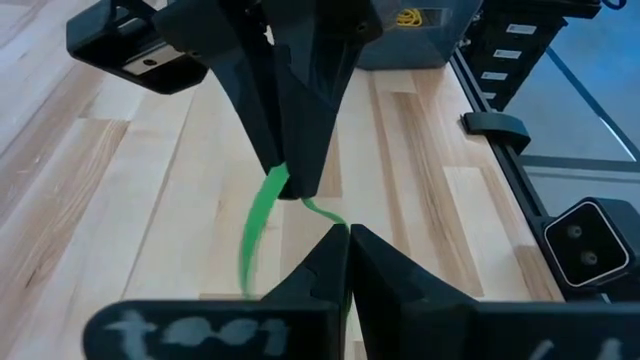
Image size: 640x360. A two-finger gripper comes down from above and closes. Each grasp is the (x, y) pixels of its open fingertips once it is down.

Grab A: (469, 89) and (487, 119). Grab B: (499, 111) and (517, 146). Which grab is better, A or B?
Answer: B

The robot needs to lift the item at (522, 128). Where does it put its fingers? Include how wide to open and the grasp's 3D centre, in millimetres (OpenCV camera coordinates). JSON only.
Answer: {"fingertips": [[458, 122], [530, 132]], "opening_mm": 71, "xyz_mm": [165, -54, 309]}

